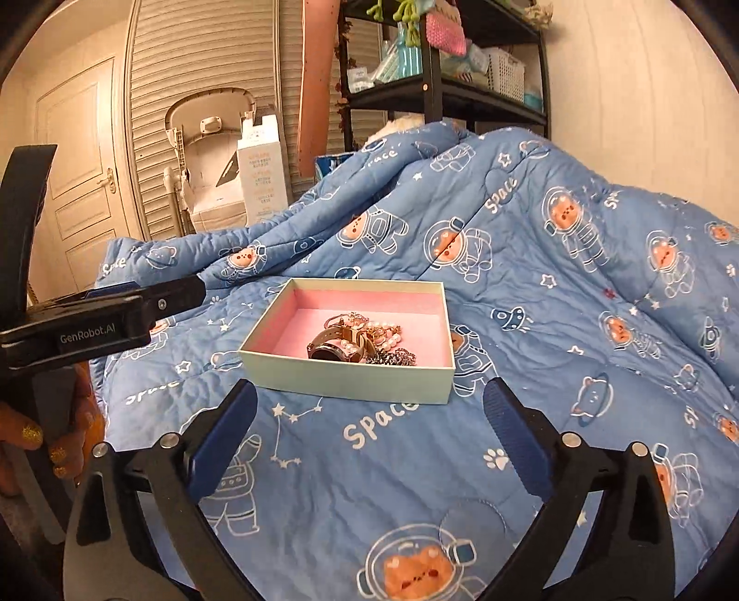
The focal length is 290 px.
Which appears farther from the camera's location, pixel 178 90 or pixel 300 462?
pixel 178 90

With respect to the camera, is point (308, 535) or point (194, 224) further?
point (194, 224)

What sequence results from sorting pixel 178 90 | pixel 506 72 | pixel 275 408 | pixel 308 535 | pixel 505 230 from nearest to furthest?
pixel 308 535 → pixel 275 408 → pixel 505 230 → pixel 506 72 → pixel 178 90

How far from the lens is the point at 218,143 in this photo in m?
1.14

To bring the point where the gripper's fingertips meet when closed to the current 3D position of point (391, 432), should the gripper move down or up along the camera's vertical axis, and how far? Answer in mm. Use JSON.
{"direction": "down", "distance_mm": 76}

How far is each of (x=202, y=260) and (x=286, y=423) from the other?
0.34m

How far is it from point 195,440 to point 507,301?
0.39 m

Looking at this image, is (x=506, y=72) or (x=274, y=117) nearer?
(x=274, y=117)

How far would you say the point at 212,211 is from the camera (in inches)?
43.97

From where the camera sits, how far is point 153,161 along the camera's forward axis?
1.03 m

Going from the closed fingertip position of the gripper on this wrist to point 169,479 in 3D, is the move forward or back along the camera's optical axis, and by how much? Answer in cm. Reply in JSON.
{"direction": "back", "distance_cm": 8.1}

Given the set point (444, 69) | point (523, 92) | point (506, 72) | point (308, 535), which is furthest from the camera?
point (523, 92)

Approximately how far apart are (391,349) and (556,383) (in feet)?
0.62

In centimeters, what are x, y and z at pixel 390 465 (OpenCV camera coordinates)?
(1.7, 13.0, 19.4)

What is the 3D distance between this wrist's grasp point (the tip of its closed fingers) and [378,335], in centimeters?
20.0

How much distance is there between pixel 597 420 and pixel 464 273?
0.27 meters

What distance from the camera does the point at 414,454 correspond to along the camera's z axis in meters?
0.20

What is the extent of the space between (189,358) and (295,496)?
0.22 m

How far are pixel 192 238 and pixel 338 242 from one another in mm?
259

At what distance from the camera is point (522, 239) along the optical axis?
1.239 ft

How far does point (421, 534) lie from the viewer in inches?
5.62

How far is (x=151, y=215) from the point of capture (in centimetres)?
115.4

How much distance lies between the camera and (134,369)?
0.26 metres

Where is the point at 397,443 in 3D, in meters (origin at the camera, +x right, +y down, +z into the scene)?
(0.024, 0.119, 0.211)

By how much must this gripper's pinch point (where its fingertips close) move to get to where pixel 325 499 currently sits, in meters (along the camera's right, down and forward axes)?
(-0.032, 0.111, 0.039)

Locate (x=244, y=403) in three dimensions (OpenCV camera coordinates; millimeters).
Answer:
(-48, 41, 98)

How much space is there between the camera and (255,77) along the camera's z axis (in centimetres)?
111.9
